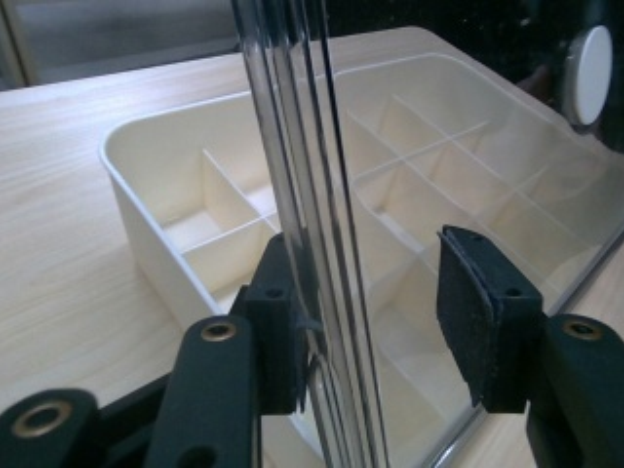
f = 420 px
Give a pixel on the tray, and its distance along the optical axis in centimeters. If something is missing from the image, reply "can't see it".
176,186, 25.3 cm
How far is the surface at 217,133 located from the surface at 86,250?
10.0 cm
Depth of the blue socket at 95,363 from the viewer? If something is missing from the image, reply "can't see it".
can't see it
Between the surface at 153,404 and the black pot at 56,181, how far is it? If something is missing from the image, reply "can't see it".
can't see it
